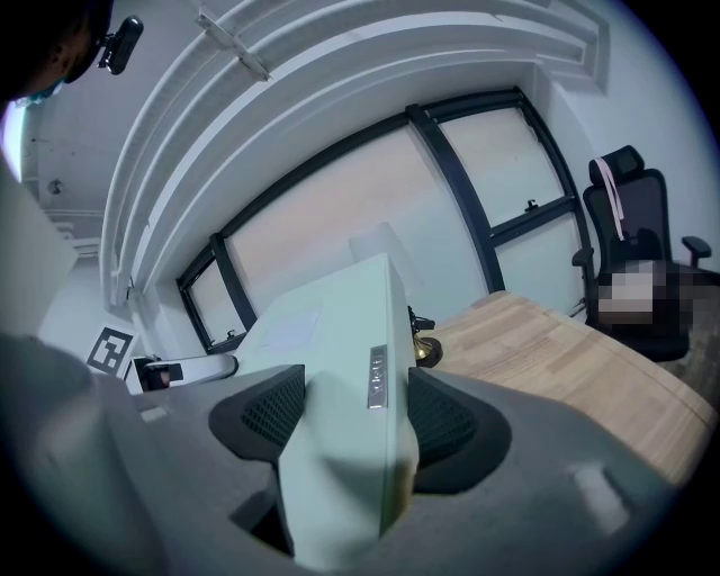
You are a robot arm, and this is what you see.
distance the spot at (x=448, y=205) and the spot at (x=471, y=351)
Use centimeters.
Answer:
78.0
Quick one: how much further out is the spot at (x=448, y=205) than the spot at (x=471, y=351)? Use centimeters.
Answer:
45.3
Checking: how far is the spot at (x=237, y=210) from my camera right now? Use centimeters.
Answer:
100.7
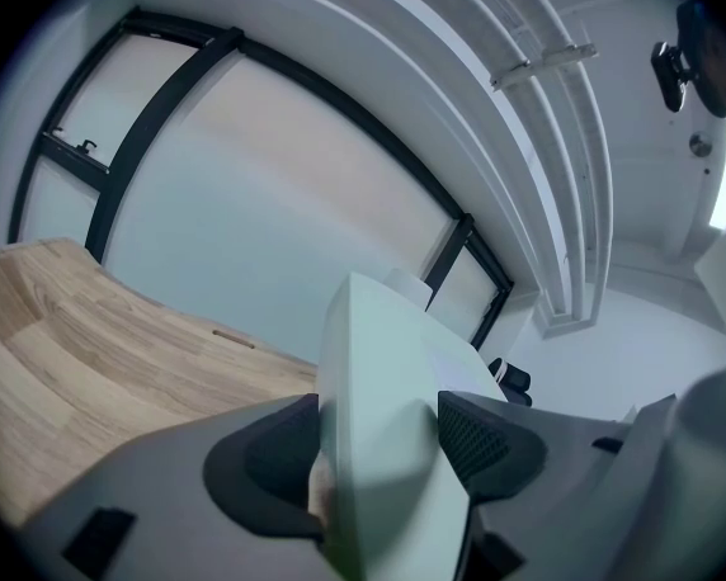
distance the spot at (x=375, y=204) and the spot at (x=402, y=278)
Use centimeters.
Answer:
65.9
Quick one: how much further out is the spot at (x=375, y=204) than the spot at (x=402, y=278)? Use centimeters.
Answer:
52.1
Checking: how far is the spot at (x=336, y=226) from my camera right now? Use centimeters.
Answer:
87.7
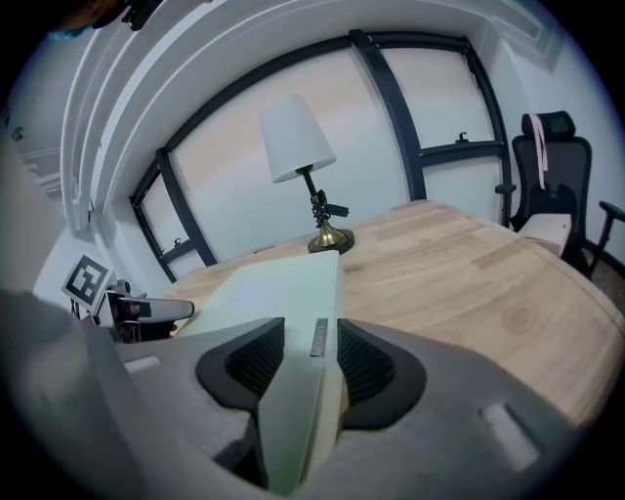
distance the spot at (x=419, y=223) and the folder at (x=283, y=289)
Use centimeters.
Answer:
36.7
Quick one: how much further out is the spot at (x=282, y=130) than the spot at (x=315, y=354)? Use centimeters.
Answer:
13.0
Checking: how far is the folder at (x=283, y=289) from my camera right now? Use centimeters.
Answer:
17.8
